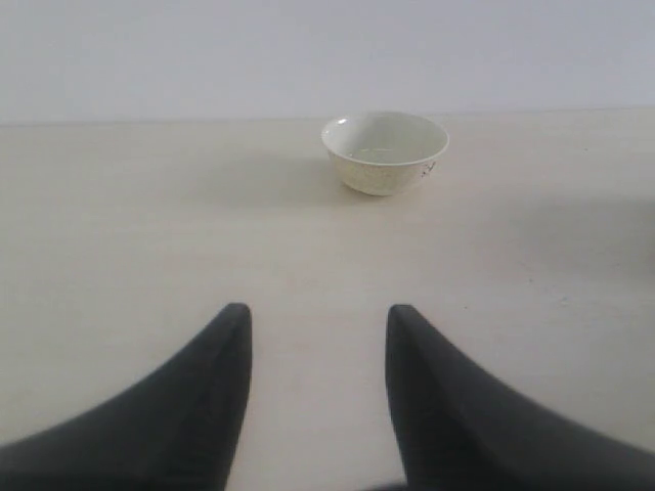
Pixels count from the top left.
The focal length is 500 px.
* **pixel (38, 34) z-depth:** 23.4 in
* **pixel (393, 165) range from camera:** 17.8 in
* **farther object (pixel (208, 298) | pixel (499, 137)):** pixel (499, 137)
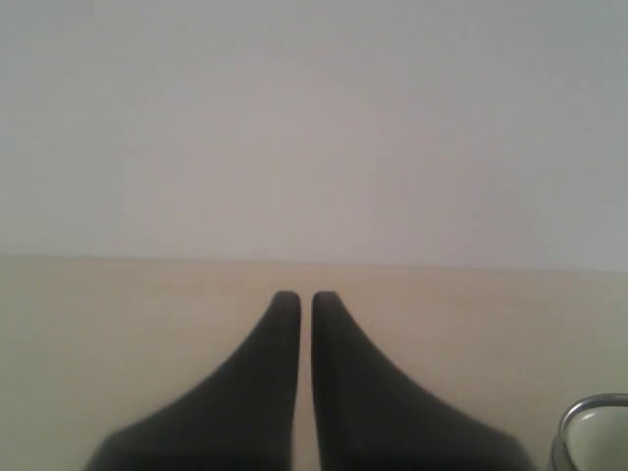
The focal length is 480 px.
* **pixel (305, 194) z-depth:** 26.6 in
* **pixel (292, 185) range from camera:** 26.4 in
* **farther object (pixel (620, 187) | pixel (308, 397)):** pixel (620, 187)
